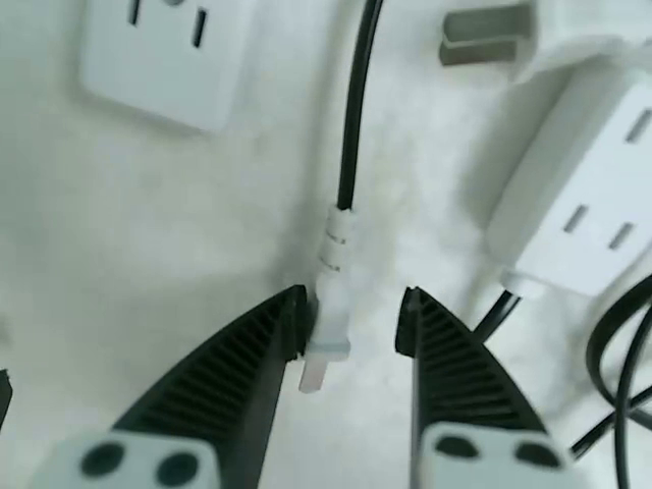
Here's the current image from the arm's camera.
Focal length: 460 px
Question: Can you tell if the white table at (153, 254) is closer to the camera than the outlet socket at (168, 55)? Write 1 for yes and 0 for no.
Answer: 0

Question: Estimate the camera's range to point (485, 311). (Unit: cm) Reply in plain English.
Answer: In camera coordinates, point (485, 311) has a depth of 13.7 centimetres.

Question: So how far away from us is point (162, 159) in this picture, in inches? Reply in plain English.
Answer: From where the picture was taken, point (162, 159) is about 4.6 inches away.

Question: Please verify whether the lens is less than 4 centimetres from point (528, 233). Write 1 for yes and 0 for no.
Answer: 0

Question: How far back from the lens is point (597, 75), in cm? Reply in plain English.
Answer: The distance from the camera to point (597, 75) is 9.8 centimetres.

